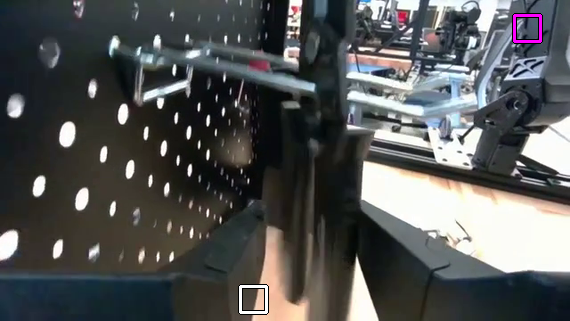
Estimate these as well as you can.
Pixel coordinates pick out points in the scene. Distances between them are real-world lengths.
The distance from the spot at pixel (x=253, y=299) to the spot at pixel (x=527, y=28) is 49.5cm.
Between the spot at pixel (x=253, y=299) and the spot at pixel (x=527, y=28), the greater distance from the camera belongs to the spot at pixel (x=527, y=28).
